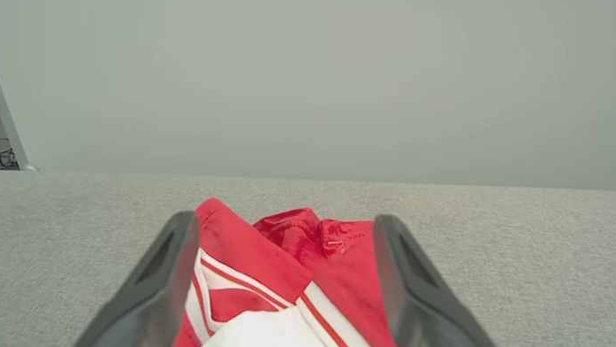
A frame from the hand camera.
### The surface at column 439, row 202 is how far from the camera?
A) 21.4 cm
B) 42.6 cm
B

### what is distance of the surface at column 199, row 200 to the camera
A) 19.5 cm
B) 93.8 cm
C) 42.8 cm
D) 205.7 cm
C

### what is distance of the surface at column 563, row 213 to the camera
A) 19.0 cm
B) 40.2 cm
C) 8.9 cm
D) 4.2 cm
B

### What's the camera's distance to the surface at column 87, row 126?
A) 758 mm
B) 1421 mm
A

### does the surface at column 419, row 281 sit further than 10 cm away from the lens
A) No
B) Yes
A

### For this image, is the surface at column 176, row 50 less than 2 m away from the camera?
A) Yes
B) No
A

